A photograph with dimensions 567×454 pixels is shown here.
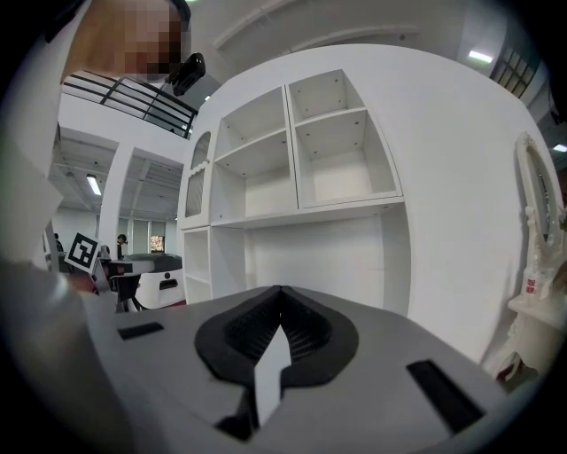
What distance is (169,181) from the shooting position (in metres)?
2.408

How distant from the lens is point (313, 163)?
63.5cm

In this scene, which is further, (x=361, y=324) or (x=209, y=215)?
(x=209, y=215)

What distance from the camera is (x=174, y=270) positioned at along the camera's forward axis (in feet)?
2.990

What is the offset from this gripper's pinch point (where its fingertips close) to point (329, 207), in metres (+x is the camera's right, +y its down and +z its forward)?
(0.129, -0.094, 0.241)

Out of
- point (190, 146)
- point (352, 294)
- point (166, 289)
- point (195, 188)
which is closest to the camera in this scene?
point (352, 294)

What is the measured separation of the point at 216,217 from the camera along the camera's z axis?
57.9 centimetres

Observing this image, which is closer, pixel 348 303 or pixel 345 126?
pixel 348 303

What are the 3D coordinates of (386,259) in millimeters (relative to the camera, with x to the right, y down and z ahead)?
(403, 141, 438)

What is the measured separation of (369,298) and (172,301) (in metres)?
1.382

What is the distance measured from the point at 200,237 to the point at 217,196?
33.1 centimetres

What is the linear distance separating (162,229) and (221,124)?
22.330 ft

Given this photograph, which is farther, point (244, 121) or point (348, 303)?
point (244, 121)

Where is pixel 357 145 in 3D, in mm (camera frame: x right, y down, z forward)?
(329, -345, 503)

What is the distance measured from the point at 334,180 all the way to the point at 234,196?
1.714 feet

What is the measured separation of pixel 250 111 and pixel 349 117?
1.783ft

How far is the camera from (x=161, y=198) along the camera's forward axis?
124.79 inches

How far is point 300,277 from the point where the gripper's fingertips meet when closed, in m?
0.592

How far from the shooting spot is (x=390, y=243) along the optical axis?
15.54 inches

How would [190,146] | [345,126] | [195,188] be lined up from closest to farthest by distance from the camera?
[345,126]
[195,188]
[190,146]

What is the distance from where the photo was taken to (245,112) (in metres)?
0.606

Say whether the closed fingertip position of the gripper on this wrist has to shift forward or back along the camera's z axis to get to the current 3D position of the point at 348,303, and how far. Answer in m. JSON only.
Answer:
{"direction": "back", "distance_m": 0.033}

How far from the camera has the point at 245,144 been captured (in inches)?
19.98

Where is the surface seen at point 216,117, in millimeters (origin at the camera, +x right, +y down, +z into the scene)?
(-842, -1329, 1315)

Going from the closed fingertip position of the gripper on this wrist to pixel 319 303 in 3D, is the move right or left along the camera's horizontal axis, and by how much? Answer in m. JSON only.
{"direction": "right", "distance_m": 0.030}

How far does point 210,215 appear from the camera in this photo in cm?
54.7

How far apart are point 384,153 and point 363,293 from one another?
0.548m
